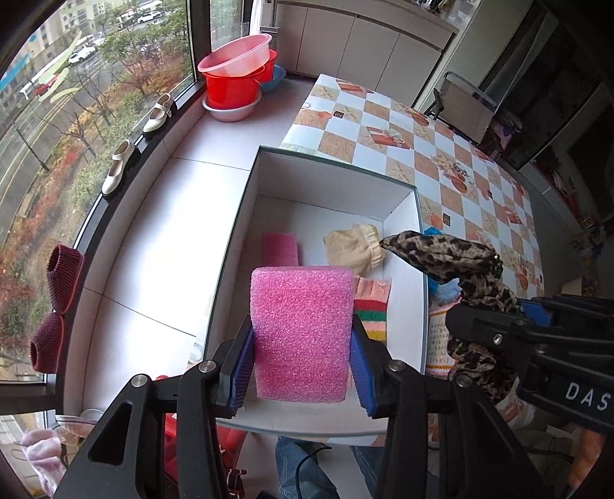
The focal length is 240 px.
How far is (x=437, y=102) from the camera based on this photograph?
2.772 feet

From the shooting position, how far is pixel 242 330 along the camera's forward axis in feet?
0.328

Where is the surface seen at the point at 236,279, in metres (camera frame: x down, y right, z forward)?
(0.021, -0.080, 0.287)

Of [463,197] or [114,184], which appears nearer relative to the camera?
[463,197]

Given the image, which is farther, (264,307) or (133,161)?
(133,161)

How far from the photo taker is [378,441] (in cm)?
24.3

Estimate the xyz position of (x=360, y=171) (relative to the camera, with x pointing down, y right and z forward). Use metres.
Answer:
(-0.108, 0.071, 0.262)

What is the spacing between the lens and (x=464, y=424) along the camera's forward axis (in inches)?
1.75

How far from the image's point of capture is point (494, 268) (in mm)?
94

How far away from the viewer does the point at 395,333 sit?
0.261 meters

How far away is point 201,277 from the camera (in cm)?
83.0

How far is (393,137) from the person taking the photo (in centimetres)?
43.6

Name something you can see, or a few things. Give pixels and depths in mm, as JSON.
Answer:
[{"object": "pink foam block", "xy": [303, 330], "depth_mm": 101}, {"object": "white box", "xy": [338, 169], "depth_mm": 263}]

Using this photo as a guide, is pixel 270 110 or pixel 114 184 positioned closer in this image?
pixel 114 184

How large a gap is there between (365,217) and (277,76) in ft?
4.788

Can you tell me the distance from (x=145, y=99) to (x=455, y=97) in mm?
1710

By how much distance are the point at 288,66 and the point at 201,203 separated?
1.223 m

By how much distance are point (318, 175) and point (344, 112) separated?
280 millimetres
